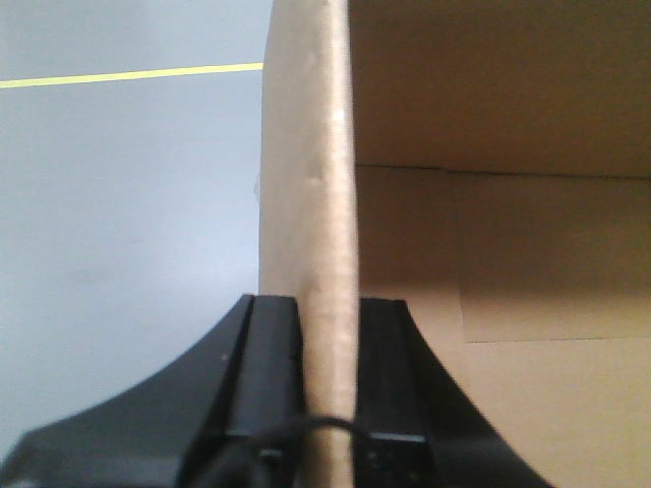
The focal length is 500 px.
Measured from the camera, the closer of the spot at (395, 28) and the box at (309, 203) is the box at (309, 203).
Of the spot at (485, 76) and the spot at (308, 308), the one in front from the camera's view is the spot at (308, 308).
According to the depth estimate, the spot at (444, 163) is 34.7 centimetres from the camera.
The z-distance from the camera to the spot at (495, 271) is 35.3 centimetres.
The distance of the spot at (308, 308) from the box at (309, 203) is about 2.5 centimetres.
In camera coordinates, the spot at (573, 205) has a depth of 38.1 centimetres.
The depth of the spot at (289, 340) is 9.5 centimetres.
